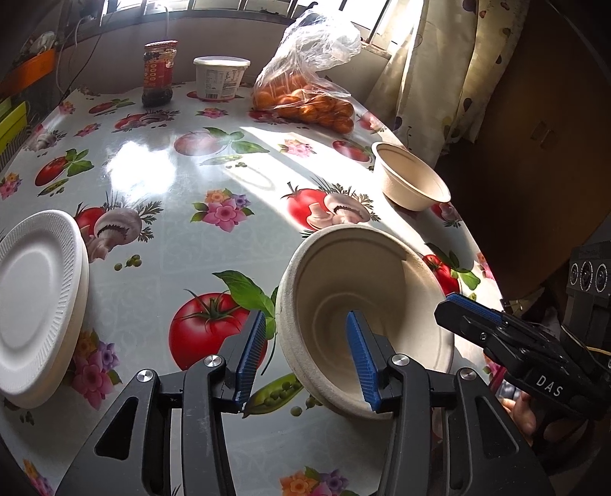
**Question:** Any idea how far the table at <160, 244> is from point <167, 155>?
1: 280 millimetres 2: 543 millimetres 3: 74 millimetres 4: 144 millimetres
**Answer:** 4

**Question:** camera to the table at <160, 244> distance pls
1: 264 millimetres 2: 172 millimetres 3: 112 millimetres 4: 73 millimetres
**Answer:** 2

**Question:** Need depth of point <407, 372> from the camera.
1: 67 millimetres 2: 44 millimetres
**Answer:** 1

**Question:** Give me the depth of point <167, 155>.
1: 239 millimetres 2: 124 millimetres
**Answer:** 1

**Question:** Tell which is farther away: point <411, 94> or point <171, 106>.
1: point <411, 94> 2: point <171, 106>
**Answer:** 1

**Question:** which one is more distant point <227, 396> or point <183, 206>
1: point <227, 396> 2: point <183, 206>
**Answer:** 2

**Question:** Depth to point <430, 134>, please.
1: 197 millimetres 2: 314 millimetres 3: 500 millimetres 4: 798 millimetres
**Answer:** 3

